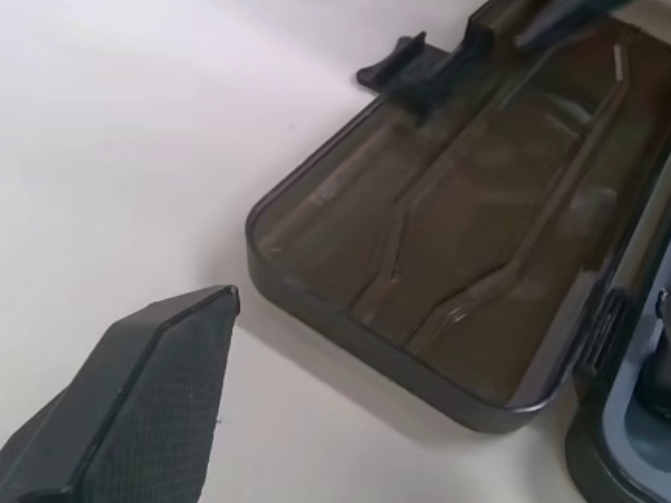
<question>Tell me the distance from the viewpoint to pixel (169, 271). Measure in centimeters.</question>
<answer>14.8 cm</answer>
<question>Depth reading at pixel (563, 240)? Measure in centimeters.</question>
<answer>16.8 cm</answer>
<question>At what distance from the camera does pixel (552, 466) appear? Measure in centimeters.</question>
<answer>12.9 cm</answer>
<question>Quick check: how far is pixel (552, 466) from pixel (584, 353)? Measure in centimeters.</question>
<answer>2.7 cm</answer>
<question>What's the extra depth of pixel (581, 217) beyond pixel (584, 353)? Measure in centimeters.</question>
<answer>3.7 cm</answer>
